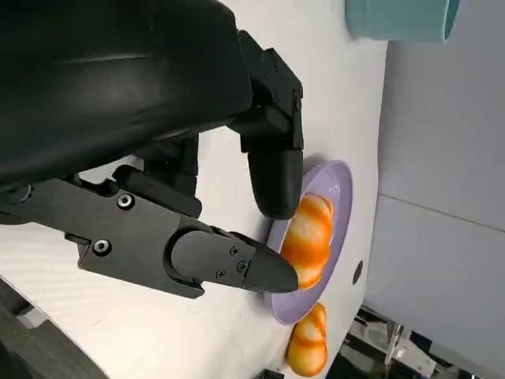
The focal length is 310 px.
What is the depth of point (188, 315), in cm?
24.4
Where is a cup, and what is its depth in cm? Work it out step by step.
Location: (398, 17)
Edge pixels: (346, 21), (454, 21)
Span in the image = 454 - 346 = 108 px
Physical span ≈ 10.6 cm
Distance = focal length * physical span / span in the image = 310 * 10.6 / 108 = 30.4 cm
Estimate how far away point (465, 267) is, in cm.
58.9
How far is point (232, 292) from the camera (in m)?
0.29
